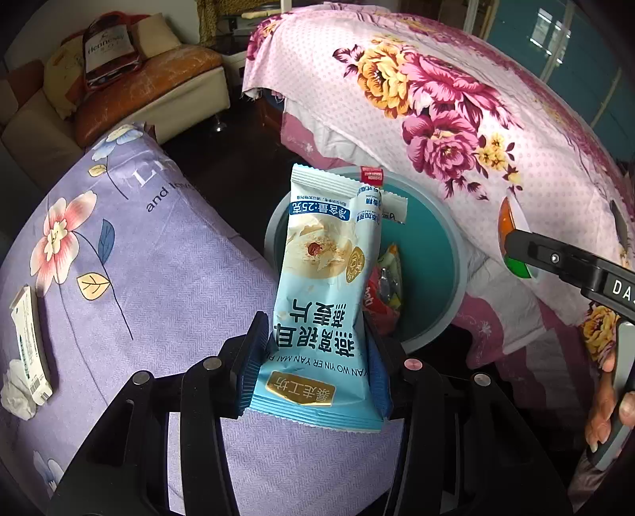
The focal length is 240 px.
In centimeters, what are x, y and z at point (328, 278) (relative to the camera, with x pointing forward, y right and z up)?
(11.1, 0.8, -0.9)

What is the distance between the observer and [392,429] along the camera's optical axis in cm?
13.5

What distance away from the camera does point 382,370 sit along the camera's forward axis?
0.262ft

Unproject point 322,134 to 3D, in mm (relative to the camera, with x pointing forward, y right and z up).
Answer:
(469, 26, 261)

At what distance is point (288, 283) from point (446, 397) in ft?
0.268

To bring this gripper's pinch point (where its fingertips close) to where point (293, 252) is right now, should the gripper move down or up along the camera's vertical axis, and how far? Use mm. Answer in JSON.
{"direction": "up", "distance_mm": 37}

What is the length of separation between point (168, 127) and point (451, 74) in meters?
0.941

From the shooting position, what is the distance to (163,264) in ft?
0.600

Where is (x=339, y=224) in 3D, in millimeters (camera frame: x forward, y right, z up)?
(117, 14, 17)

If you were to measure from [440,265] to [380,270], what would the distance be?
89mm

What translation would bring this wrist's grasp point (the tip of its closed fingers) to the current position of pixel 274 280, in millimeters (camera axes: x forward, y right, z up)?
(58, -28, 17)

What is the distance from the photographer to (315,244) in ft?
0.375

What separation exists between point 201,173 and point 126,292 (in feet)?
2.878

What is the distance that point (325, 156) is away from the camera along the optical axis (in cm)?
50.6

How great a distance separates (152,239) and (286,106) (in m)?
0.489

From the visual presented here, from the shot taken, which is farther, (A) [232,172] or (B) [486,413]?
(A) [232,172]

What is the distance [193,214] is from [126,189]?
0.119m

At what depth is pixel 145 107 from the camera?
1.929 feet

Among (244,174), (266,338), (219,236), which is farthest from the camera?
(244,174)

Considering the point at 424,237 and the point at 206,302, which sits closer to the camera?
the point at 206,302

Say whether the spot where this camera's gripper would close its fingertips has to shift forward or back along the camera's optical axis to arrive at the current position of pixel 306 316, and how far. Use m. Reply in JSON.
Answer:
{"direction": "back", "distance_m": 0.023}

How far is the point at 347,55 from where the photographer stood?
0.302m

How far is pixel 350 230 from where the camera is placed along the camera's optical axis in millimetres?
115

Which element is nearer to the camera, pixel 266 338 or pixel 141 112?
pixel 266 338

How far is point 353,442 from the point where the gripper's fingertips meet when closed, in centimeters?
9.7

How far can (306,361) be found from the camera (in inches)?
3.90

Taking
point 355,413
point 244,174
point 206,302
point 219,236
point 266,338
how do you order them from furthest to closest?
point 244,174
point 219,236
point 206,302
point 266,338
point 355,413
